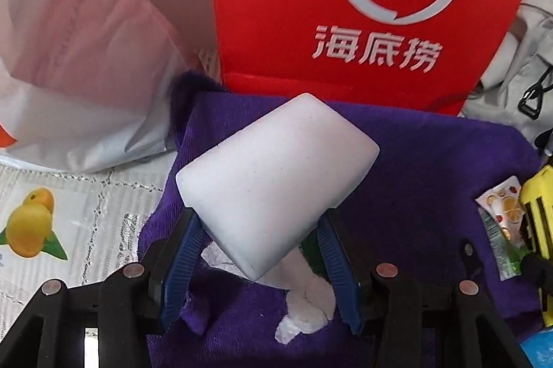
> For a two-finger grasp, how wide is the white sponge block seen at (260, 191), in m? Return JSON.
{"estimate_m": 0.050}
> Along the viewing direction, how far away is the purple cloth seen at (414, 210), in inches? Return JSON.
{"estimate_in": 8.0}
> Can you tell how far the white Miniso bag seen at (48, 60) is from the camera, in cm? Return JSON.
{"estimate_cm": 10.9}
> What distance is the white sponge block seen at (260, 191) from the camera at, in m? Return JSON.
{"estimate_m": 0.112}
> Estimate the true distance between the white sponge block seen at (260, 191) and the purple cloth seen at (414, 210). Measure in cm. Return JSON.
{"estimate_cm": 15.9}
